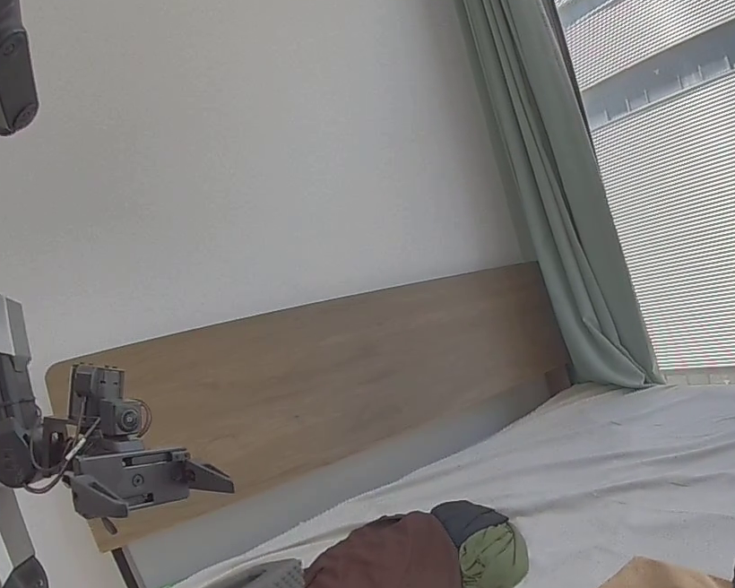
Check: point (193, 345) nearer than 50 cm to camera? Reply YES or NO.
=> NO
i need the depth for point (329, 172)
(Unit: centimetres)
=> 134.9
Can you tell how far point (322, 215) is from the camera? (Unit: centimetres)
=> 131.2
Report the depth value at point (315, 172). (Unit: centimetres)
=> 133.0
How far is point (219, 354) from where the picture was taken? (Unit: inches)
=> 42.8
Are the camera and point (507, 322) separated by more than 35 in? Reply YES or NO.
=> YES
